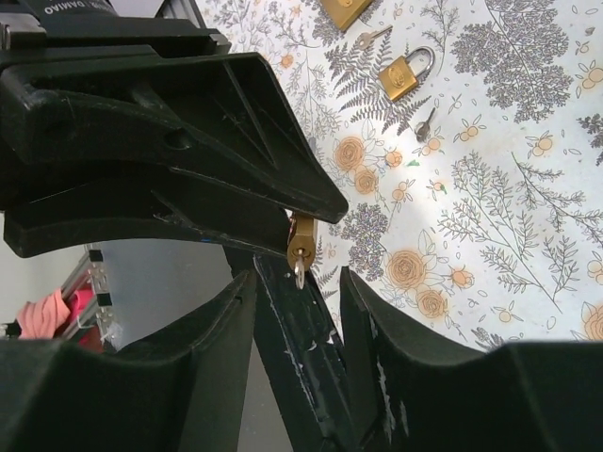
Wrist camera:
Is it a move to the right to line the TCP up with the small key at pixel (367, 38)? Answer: Yes.
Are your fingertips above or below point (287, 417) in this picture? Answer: Above.
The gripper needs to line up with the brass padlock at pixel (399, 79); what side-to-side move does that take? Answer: 10.0 cm right.
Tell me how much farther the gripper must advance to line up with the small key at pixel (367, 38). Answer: 35.6 cm.
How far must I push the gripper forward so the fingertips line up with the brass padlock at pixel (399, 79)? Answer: 28.3 cm.
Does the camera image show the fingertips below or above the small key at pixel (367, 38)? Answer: Below.
